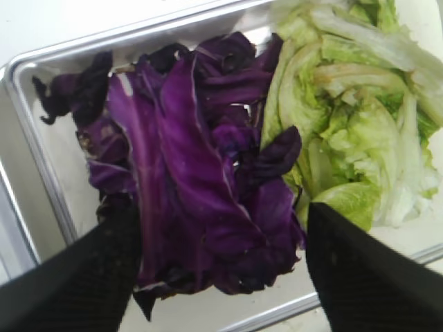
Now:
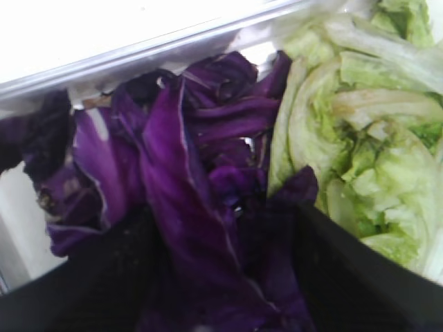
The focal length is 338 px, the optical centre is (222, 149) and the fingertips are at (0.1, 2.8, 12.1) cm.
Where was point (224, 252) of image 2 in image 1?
[220, 183]
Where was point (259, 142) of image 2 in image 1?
[256, 108]
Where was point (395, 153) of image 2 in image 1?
[363, 116]
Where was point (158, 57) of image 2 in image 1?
[175, 32]
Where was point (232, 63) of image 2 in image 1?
[235, 42]
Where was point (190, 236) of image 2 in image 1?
[192, 174]
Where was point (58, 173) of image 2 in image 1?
[96, 121]
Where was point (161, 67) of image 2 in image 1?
[179, 42]
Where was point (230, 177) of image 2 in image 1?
[231, 134]
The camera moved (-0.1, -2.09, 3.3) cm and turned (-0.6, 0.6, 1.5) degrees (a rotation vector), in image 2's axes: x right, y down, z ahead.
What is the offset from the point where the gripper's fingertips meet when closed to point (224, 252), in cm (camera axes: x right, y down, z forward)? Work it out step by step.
Match in image 1: (220, 183)
Lens distortion: small
With the camera's turn undone = (220, 183) rotated by (0.6, -0.6, -1.5) degrees = (217, 180)
Disparity in y = 180 − 252 = -72 px
Pixels from centre = 180 − 149 = 31 px
Depth = (focal length × move down − pixels from centre × move ahead) / disparity = (338 × (-2.09) − 31 × 3.3) / (-72) = (-706.42 − 102.3) / (-72) = -808.72 / (-72) = 11.2 cm
Right of the camera = (x − centre x) × depth / focal length = (224 − 222) × 11.2 / 338 = 0.1 cm
Down from the camera = (y − centre y) × depth / focal length = (252 − 149) × 11.2 / 338 = 3.4 cm
From the fingertips = (right, down, depth) − fingertips = (0.1, 3.4, 11.2) − (0.1, 2.8, 12.1) = (0.0, 0.6, -0.9) cm
Between the fingers? yes
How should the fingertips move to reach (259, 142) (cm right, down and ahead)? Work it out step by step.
Match in image 1: (256, 108)
Lens distortion: small
With the camera's turn undone = (256, 108) rotated by (0.6, -0.6, -1.5) degrees = (251, 104)
Disparity in y = 104 − 142 = -38 px
Pixels from centre = 104 − 149 = -45 px
Depth = (focal length × move down − pixels from centre × move ahead) / disparity = (338 × (-2.09) − (-45) × 3.3) / (-38) = (-706.42 − (-148.5)) / (-38) = -557.92 / (-38) = 14.7 cm
Right of the camera = (x − centre x) × depth / focal length = (259 − 222) × 14.7 / 338 = 1.6 cm
Down from the camera = (y − centre y) × depth / focal length = (142 − 149) × 14.7 / 338 = -0.3 cm
From the fingertips = (right, down, depth) − fingertips = (1.6, -0.3, 14.7) − (0.1, 2.8, 12.1) = (1.5, -3.1, 2.6) cm
Between the fingers? no
